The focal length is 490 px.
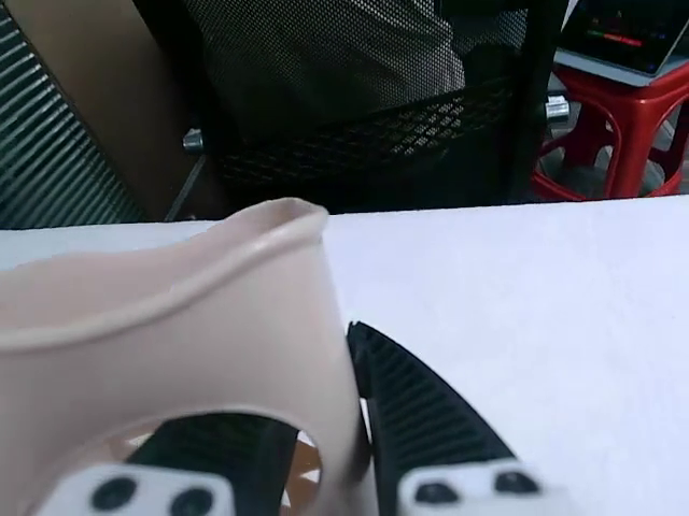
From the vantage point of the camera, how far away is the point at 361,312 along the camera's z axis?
0.938 feet

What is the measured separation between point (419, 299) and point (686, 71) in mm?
775

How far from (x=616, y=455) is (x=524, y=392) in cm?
4.4

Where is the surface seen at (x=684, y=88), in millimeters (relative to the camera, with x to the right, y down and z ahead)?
(561, -264, 792)

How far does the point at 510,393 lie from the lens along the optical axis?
23.7 cm

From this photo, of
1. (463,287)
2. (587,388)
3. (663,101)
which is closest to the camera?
(587,388)

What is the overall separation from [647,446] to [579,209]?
0.152 meters

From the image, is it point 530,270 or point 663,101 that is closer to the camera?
point 530,270

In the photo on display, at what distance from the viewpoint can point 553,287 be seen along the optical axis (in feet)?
0.906

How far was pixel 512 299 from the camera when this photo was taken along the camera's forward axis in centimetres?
27.5

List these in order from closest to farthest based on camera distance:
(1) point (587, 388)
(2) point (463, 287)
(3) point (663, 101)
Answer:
(1) point (587, 388) → (2) point (463, 287) → (3) point (663, 101)

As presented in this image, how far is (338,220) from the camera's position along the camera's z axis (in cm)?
34.3

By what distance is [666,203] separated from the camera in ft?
0.999

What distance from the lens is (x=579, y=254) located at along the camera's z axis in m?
0.289

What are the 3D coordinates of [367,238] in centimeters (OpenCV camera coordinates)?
(1.9, -0.8, 32.7)

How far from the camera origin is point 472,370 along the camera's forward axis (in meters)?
0.249

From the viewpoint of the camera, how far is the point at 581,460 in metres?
0.212

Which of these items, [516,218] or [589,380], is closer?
[589,380]

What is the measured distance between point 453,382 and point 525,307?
6.2cm

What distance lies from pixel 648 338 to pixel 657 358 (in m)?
0.012

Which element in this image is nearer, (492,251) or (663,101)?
(492,251)

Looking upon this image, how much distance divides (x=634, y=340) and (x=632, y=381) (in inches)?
0.96

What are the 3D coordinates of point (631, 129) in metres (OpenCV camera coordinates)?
(0.497, -0.206, 0.833)
